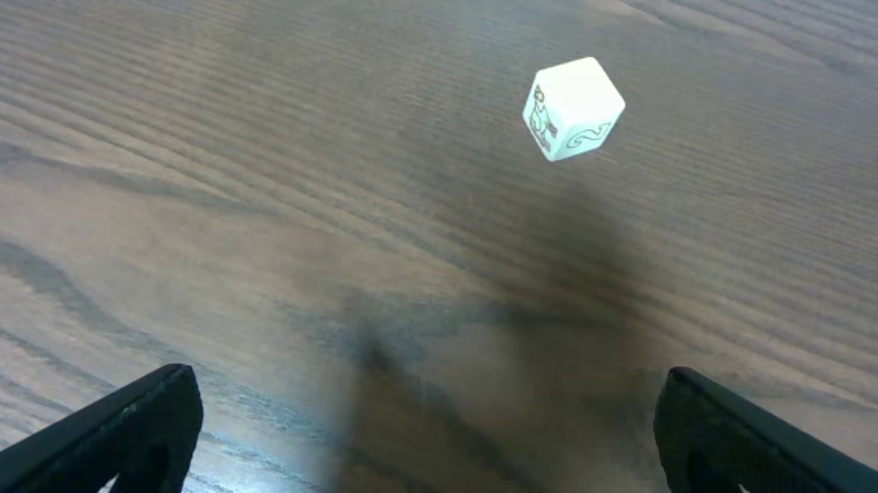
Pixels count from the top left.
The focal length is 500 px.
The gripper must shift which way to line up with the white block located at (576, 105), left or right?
Going by the photo, right.
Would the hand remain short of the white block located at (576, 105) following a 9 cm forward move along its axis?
Yes.
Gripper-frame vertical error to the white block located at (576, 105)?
Move 2.2 cm up.
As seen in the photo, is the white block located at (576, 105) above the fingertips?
Yes.
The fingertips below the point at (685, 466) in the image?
No.
